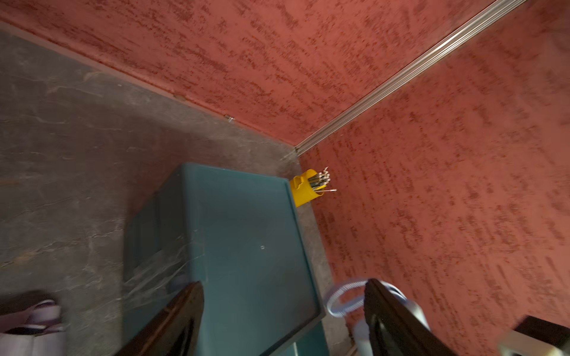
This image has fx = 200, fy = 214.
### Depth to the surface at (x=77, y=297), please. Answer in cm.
27.0

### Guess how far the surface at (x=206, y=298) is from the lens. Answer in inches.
7.1

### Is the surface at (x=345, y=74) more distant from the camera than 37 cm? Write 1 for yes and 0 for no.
1

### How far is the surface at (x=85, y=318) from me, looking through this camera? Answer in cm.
26.8

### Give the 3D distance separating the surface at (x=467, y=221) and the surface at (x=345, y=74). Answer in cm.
54.0

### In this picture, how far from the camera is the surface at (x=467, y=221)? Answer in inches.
22.0

